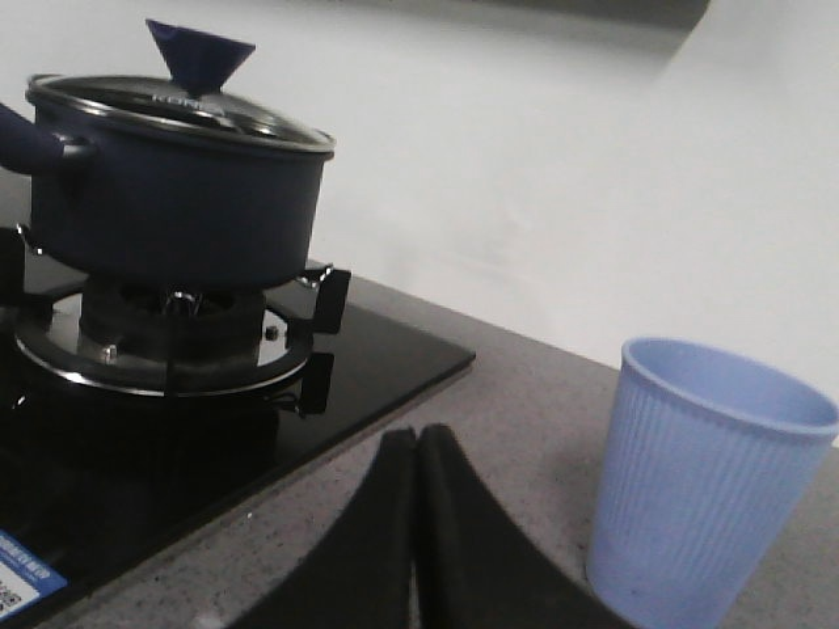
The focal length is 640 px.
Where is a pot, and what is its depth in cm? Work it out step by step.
Position in the image: (173, 184)
Edges: (134, 281), (188, 28)
Apparent size = sqrt((188 - 134)^2 + (281 - 28)^2) = 259 px
Physical size: about 14.0 cm
Distance = focal length * physical size / apparent size = 640 * 14.0 / 259 = 34.6 cm
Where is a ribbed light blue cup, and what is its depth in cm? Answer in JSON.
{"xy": [717, 444], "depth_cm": 22.5}
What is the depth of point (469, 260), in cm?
59.9
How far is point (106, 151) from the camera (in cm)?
30.9
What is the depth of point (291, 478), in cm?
31.1
